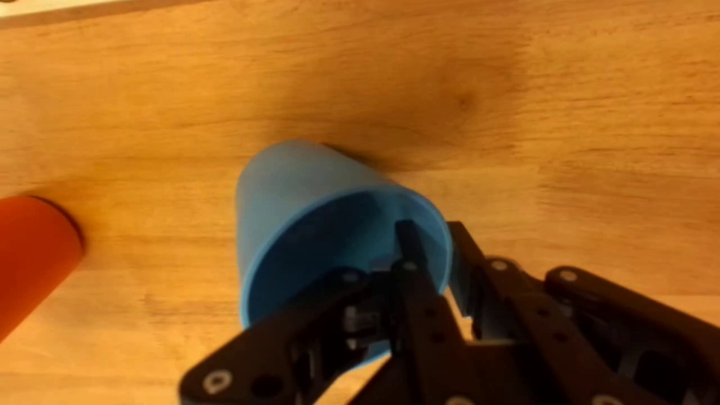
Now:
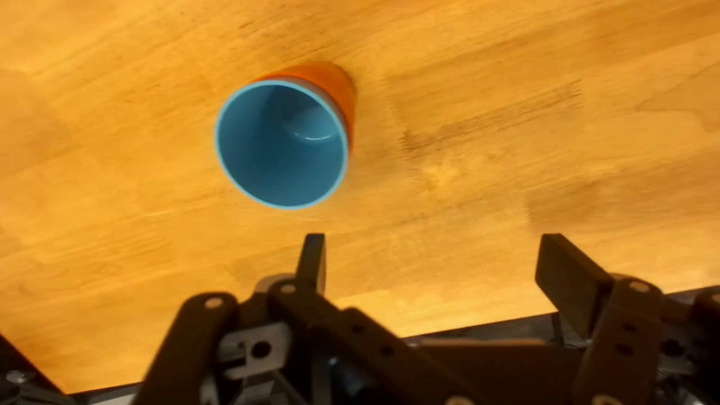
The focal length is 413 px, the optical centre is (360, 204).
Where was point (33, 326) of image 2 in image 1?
out of view
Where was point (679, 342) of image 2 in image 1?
on the gripper
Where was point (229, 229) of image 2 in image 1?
out of view
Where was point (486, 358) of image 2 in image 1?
on the gripper
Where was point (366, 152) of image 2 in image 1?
[102, 302]
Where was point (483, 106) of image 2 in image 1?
[233, 293]
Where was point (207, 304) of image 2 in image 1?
on the gripper
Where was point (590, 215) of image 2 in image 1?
out of view
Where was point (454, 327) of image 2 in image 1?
out of view
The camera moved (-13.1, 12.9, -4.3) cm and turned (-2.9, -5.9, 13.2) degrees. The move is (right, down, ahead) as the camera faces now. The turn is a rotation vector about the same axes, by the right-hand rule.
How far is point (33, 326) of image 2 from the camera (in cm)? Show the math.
In image 1: out of view, so can't triangulate
Estimated depth ≈ 51.8 cm
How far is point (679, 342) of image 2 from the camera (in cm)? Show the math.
In image 1: it moves with the camera, so can't triangulate
Estimated depth ≈ 11.3 cm
